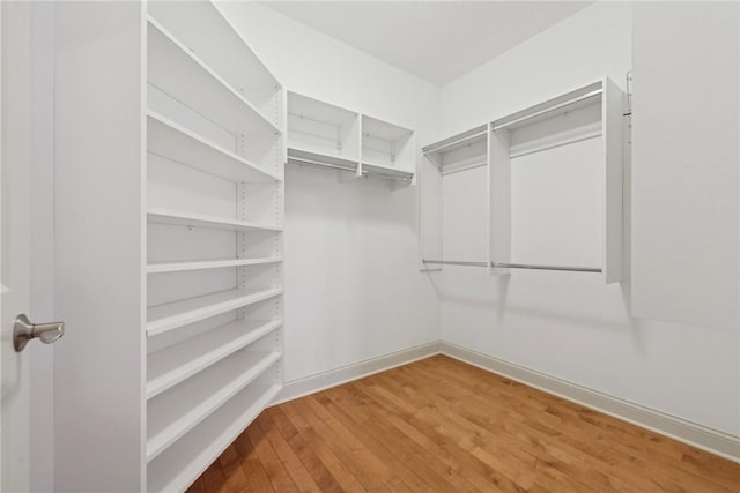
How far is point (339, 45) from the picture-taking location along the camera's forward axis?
2.37 meters

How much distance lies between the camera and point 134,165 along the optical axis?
909 mm

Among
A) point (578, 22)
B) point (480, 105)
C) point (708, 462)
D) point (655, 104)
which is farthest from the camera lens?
point (480, 105)

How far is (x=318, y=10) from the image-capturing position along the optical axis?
81.2 inches

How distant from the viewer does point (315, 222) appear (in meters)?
2.26

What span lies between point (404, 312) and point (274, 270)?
53.9 inches

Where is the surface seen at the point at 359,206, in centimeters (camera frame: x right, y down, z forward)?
(-9, -34, 249)

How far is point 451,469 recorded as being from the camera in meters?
1.44

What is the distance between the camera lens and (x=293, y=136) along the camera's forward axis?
218cm

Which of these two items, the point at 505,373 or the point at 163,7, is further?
the point at 505,373

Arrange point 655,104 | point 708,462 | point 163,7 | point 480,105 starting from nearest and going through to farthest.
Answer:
point 655,104, point 163,7, point 708,462, point 480,105

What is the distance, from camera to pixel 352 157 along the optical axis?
2158 mm

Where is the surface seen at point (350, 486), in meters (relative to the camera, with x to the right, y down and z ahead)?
(-0.09, 1.09, 1.34)

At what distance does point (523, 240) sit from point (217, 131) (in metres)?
2.27

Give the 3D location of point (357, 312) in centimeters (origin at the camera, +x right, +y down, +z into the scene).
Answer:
(-10, 55, 248)

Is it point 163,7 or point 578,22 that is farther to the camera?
point 578,22

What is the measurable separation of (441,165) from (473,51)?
962 millimetres

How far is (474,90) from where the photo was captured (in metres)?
2.74

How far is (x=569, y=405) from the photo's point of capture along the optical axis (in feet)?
6.56

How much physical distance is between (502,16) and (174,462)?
125 inches

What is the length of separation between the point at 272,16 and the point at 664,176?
2.38 metres

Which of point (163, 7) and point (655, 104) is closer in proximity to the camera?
point (655, 104)

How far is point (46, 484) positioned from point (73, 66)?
4.26 ft
